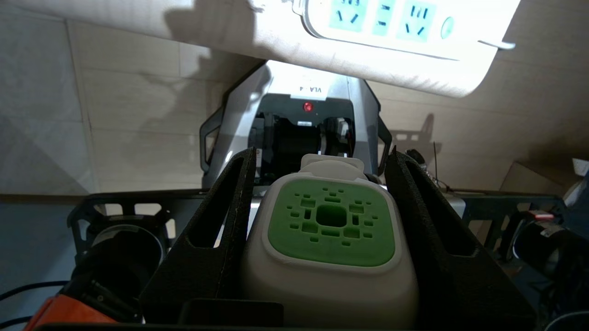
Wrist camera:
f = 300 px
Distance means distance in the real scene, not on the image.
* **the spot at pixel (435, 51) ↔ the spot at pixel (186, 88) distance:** 33.7 inches
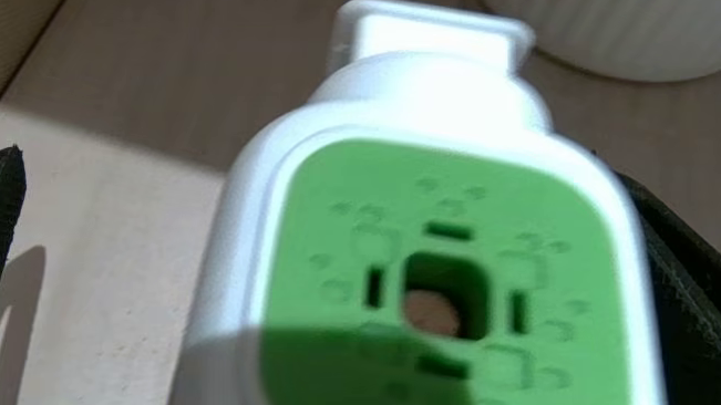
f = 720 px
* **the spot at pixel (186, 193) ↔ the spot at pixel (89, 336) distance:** 1.6 inches
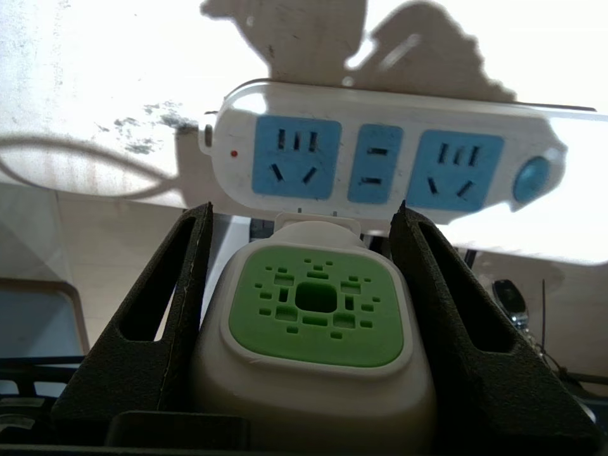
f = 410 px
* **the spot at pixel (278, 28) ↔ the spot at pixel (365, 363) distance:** 6.3 inches
